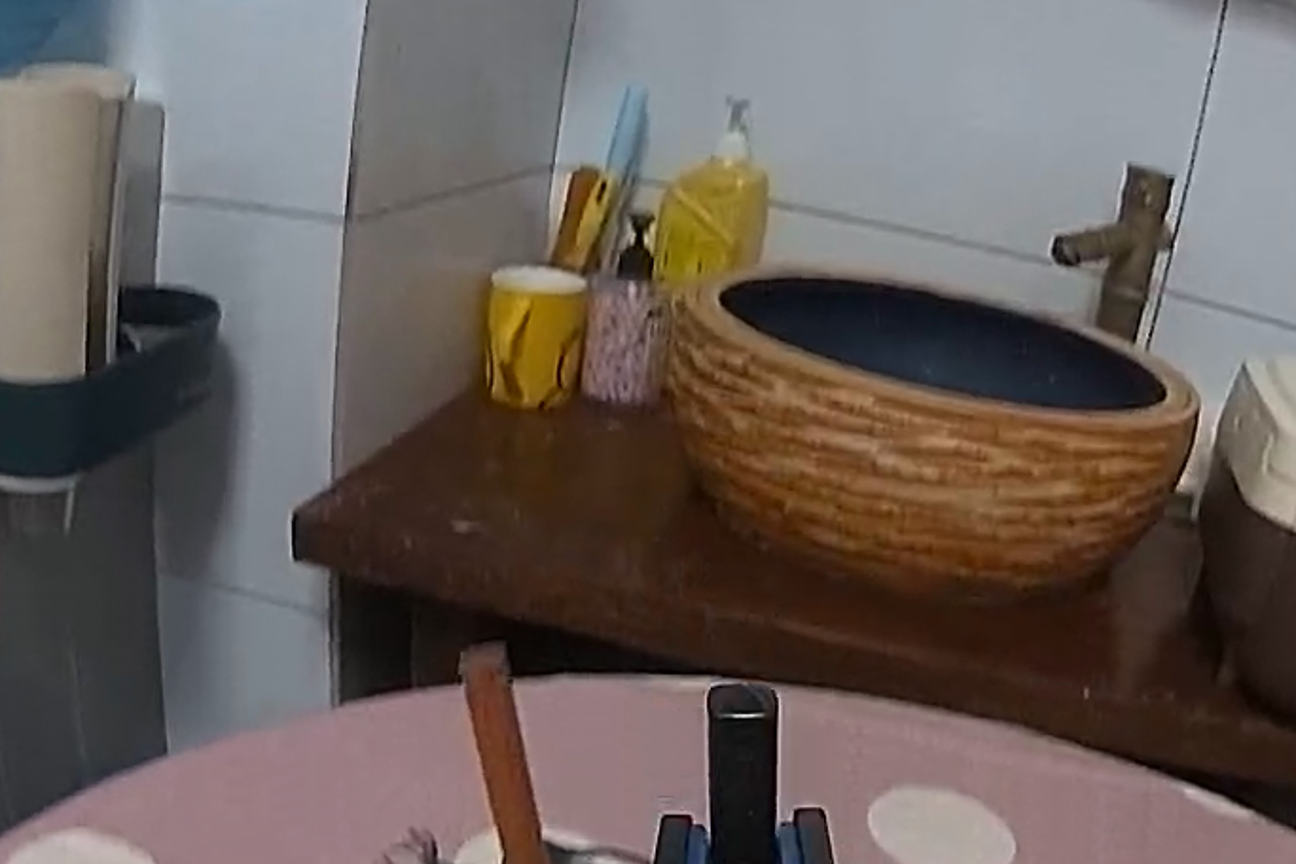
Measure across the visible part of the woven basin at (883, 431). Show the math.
Real span ≈ 34.5 cm
Opposite edges: (667, 381), (1167, 495)
Span in pixels = √((1167 − 667)² + (495 − 381)²) = 513 px
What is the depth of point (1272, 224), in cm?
98.2
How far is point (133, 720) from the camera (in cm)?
86.8
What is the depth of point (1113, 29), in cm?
94.3
